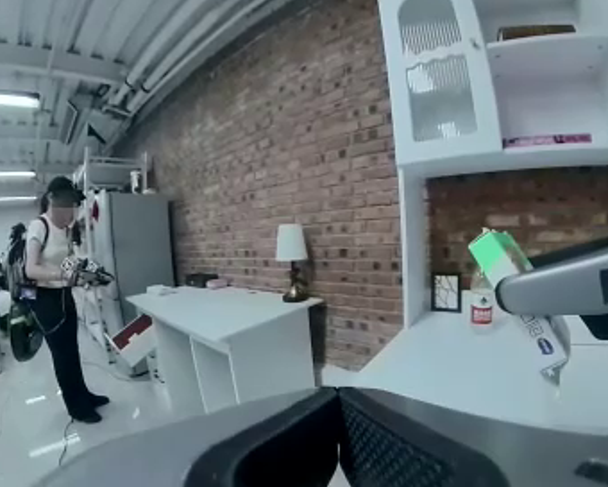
Question: Quick one: the spot at pixel (471, 36) or the spot at pixel (249, 344), which is farther out from the camera?
Answer: The spot at pixel (249, 344), by depth.

Question: Please tell me the depth of the spot at pixel (285, 353) as seen from the camera.
Answer: It's roughly 117.4 cm from the lens.

Question: Between the spot at pixel (349, 333) and the spot at pixel (145, 396), which is further from where the shot was taken?
Answer: The spot at pixel (145, 396) is the farther one.

Question: Which is further into the scene, the spot at pixel (188, 58) or the spot at pixel (506, 350)?
Answer: That would be the spot at pixel (188, 58).

Question: Distance from the spot at pixel (349, 333) to the spot at pixel (188, 58)?
Answer: Somewhere around 228.9 cm.

